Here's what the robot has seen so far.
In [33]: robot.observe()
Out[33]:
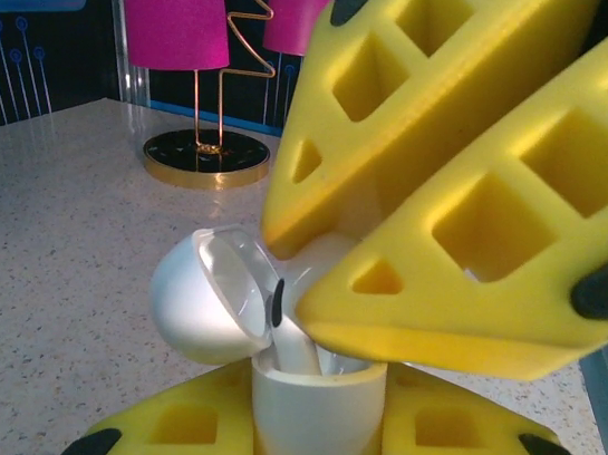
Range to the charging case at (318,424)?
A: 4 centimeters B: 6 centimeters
B
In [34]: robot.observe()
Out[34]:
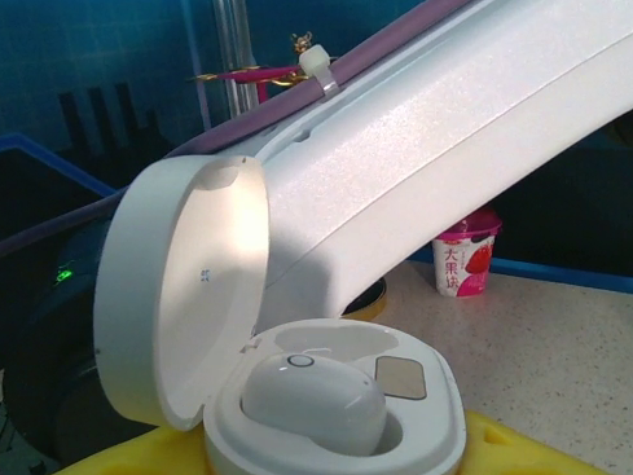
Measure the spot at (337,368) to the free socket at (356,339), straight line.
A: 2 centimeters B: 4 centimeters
A
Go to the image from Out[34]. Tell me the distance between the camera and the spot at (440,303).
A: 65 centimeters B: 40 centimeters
A
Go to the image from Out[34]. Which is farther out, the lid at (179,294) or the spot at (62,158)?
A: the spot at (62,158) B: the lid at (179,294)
A
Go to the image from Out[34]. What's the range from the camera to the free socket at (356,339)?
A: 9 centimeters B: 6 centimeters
A
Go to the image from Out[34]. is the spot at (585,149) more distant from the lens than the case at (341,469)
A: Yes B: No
A
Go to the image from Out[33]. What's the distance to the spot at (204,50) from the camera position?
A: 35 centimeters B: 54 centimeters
A
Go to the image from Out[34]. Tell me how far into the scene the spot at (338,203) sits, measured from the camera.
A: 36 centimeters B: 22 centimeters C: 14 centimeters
C
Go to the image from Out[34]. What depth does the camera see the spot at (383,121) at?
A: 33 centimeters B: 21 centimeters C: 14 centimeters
C
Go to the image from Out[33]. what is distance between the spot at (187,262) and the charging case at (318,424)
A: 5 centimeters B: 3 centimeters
B
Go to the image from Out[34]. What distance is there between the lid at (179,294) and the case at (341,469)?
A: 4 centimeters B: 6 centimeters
A
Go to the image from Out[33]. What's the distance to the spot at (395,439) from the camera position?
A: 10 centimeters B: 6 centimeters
B
